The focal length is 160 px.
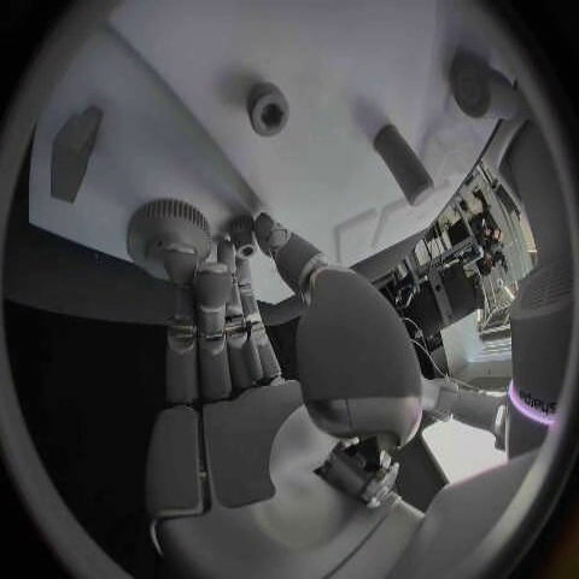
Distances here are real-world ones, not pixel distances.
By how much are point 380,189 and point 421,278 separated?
123.7 cm

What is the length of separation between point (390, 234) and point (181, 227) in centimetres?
28.6

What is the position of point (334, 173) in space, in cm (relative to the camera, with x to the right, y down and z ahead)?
(3.4, -6.3, 9.7)

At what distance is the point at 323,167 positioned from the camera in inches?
3.56

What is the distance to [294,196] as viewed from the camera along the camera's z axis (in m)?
0.108

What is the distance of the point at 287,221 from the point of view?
5.27 inches

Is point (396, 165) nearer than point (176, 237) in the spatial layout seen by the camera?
Yes

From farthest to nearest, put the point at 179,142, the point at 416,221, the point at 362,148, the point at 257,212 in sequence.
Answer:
the point at 416,221 → the point at 257,212 → the point at 362,148 → the point at 179,142

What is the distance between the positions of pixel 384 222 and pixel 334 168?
13.2 centimetres

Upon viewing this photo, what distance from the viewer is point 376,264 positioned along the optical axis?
417 mm

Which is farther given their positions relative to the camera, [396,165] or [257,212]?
[257,212]

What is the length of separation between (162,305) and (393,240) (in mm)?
410

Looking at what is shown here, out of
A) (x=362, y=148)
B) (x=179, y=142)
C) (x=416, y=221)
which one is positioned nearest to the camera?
(x=179, y=142)

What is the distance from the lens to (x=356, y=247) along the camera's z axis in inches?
9.18

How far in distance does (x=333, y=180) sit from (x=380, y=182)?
0.054 m

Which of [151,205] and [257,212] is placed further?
[257,212]

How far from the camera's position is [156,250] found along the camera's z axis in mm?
81

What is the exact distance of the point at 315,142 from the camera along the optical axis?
0.074 m

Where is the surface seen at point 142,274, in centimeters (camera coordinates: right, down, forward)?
(-13.6, -1.1, 12.1)

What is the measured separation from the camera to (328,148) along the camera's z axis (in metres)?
0.079

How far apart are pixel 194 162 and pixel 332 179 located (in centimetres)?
8.8

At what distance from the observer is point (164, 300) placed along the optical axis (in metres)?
0.187

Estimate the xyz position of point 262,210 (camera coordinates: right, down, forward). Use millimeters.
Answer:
(-16, -47, 115)
